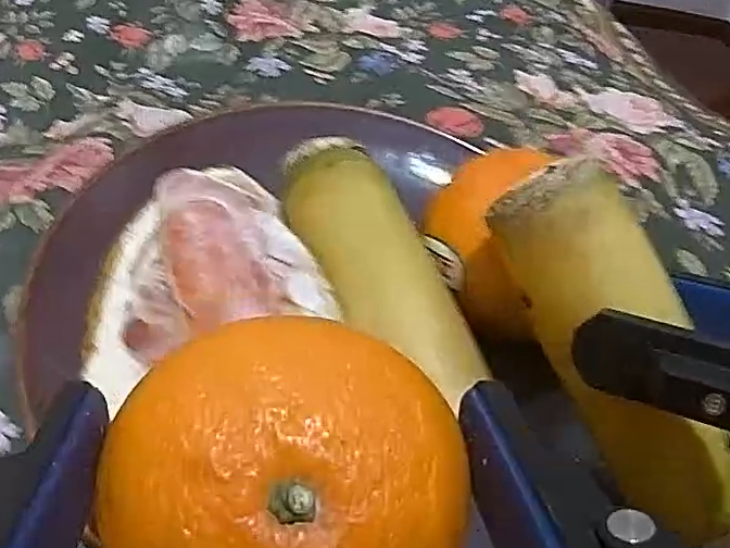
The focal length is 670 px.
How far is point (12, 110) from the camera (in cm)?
32.3
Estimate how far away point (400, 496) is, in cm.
9.4
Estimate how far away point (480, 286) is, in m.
0.19
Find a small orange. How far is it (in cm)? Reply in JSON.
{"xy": [493, 302], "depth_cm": 19.0}
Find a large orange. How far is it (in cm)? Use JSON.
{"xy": [282, 470], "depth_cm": 9.2}
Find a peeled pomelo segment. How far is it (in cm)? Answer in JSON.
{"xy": [210, 253], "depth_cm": 17.6}
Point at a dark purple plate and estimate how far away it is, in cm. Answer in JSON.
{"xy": [252, 141], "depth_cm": 24.1}
